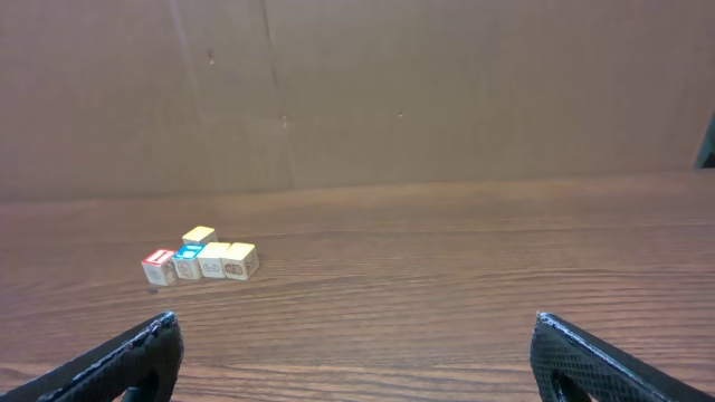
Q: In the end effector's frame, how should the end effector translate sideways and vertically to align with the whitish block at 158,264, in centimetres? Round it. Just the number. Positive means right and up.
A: -23, -17
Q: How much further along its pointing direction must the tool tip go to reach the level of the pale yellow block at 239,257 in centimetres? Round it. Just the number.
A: 28
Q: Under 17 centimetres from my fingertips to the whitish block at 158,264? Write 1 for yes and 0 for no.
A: 0
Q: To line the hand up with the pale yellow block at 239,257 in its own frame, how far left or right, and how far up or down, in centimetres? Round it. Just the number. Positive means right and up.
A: -13, -16
